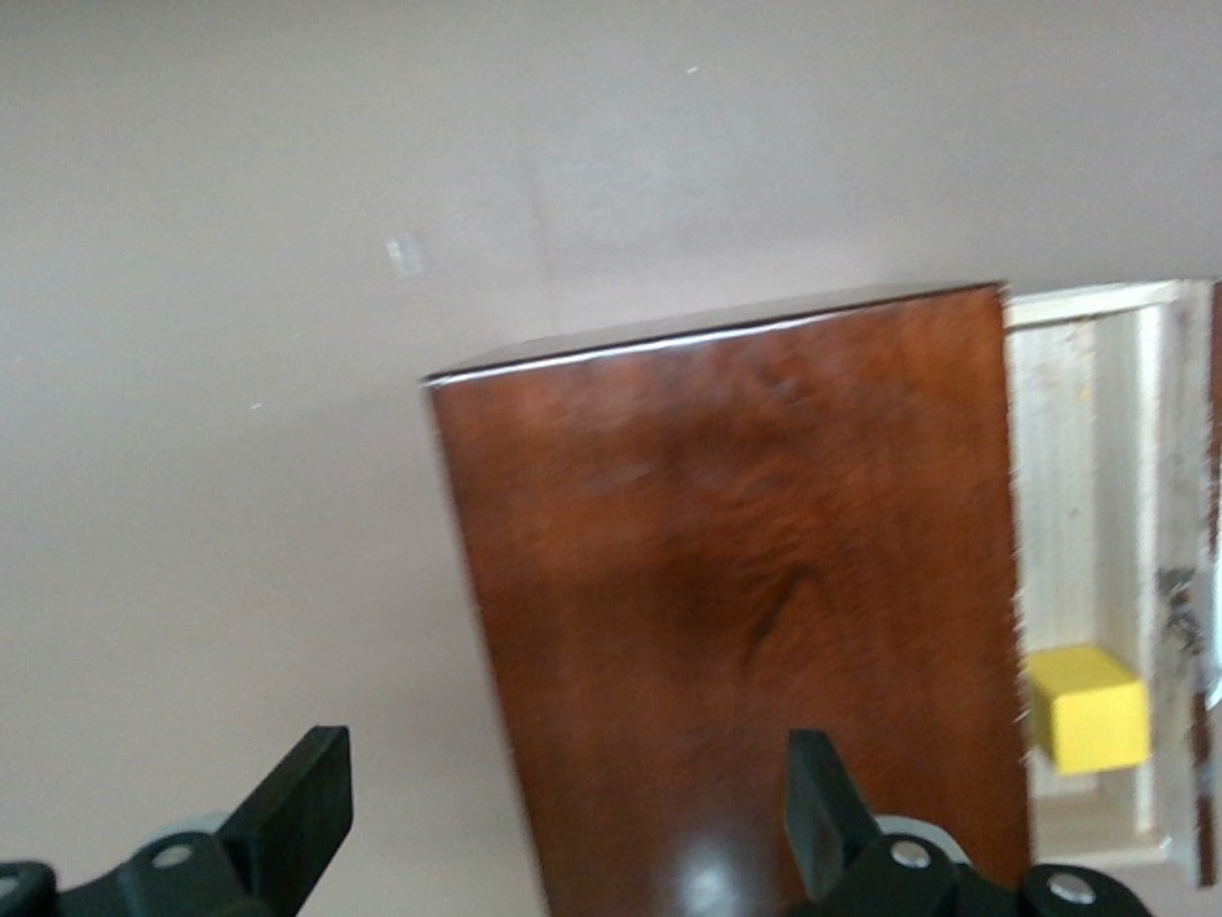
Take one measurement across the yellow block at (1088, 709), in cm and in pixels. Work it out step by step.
True size ≈ 7.8 cm
Endpoints: (1084, 645), (1093, 771)
Apparent size = √((1093 − 1084)² + (771 − 645)²) = 126 px
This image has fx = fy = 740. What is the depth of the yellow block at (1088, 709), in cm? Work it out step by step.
Distance = focal length × true size ÷ apparent size = 740 × 7.8 ÷ 126 = 45.8 cm
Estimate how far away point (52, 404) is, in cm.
55.6
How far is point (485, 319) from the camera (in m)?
0.53
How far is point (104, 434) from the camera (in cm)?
56.0
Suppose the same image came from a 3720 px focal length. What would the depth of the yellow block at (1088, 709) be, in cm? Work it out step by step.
Distance = focal length × true size ÷ apparent size = 3720 × 7.8 ÷ 126 = 230.3 cm
